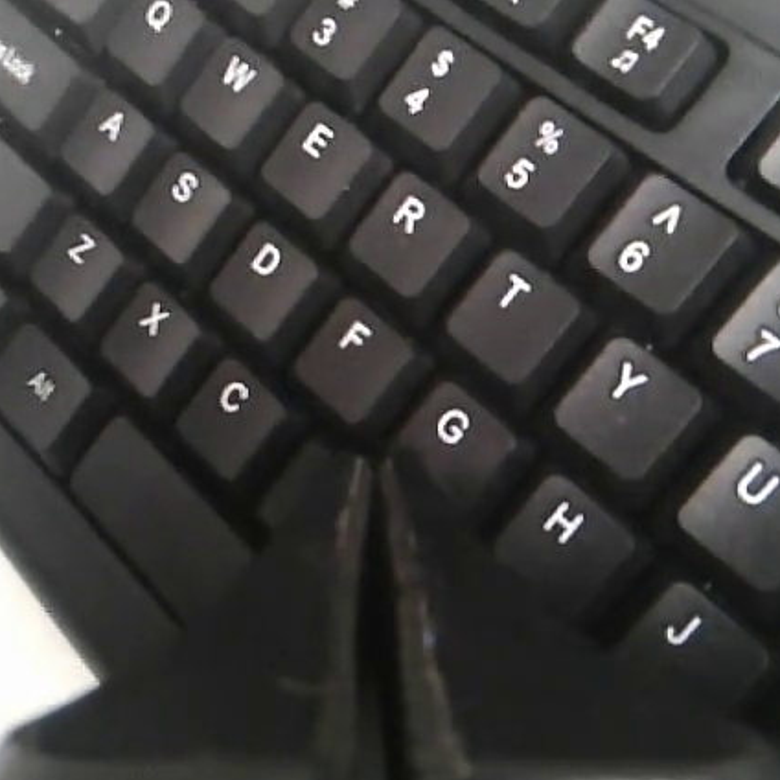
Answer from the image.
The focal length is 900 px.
Prompt: Determine whether the gripper is lined up with the keyboard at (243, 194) to a tolerance of 30 mm. Answer yes or no.
Response: no

Prompt: Tell me whether the jaws would still fall short of the keyboard once pushed 30 mm along their axis. Answer yes or no.
Response: yes

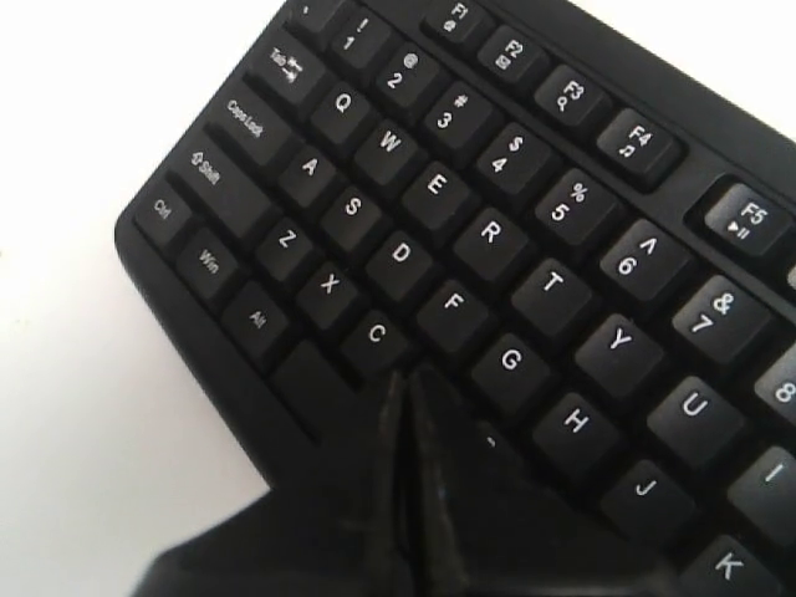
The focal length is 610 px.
Prompt: Tell me whether the jaws would still fall short of the keyboard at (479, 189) once pushed 23 mm along their axis. Answer yes or no.
Response: yes

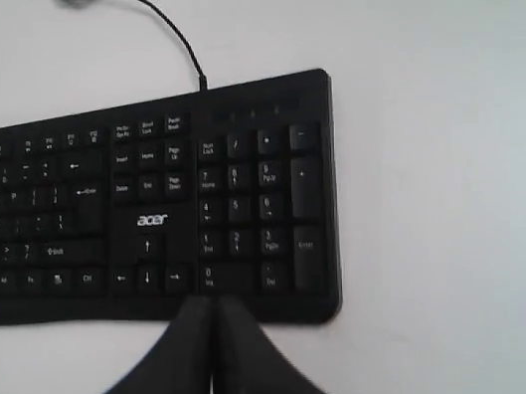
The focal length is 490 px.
Prompt: Tell me whether the jaws would still fall short of the keyboard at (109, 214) once pushed 390 mm along their axis. Answer yes or no.
Response: no

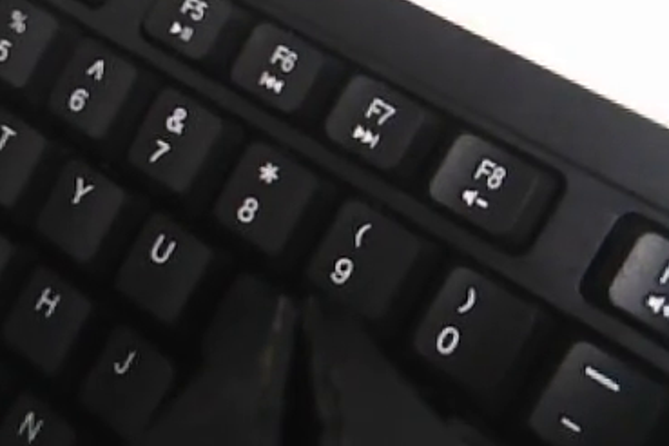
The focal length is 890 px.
Prompt: Tell me whether the jaws would still fall short of the keyboard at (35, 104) once pushed 140 mm along their axis. Answer yes or no.
Response: no

